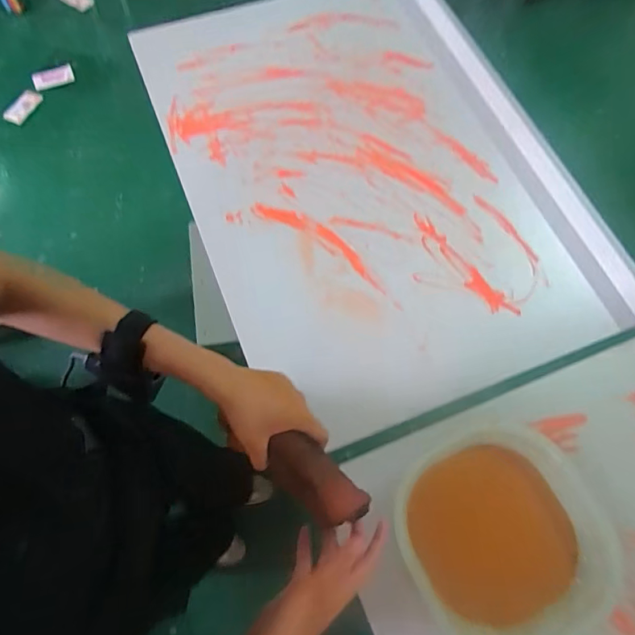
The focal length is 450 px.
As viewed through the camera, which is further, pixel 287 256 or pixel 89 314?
pixel 287 256

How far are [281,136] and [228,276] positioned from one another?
0.949ft

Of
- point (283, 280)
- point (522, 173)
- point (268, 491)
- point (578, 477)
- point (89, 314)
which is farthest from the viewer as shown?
point (268, 491)

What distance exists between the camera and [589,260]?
2.475 feet

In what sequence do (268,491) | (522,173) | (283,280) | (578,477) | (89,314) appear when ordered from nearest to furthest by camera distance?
(89,314)
(578,477)
(283,280)
(522,173)
(268,491)

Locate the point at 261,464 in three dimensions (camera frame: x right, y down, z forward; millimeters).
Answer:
(-55, 142, 423)

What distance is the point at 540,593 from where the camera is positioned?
56.3 centimetres

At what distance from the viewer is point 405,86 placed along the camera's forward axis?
0.895 meters

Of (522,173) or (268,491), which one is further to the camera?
(268,491)

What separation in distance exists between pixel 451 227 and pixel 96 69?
173.5 cm

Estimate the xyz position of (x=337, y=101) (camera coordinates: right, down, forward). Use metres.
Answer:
(0.038, -0.416, 0.871)

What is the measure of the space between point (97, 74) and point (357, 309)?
5.705 ft

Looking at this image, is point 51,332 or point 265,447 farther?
point 265,447

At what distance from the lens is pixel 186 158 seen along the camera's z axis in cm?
78.6

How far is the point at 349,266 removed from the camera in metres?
0.747

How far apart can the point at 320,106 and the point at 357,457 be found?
650 millimetres

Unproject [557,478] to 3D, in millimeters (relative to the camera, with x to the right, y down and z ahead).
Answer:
(296, 200, 561)

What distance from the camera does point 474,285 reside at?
2.426 feet

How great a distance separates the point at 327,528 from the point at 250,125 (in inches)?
27.65

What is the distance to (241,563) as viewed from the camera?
1.144 meters

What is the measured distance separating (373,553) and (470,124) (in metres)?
0.780

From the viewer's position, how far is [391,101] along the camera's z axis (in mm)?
882

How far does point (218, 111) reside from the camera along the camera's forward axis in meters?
0.849
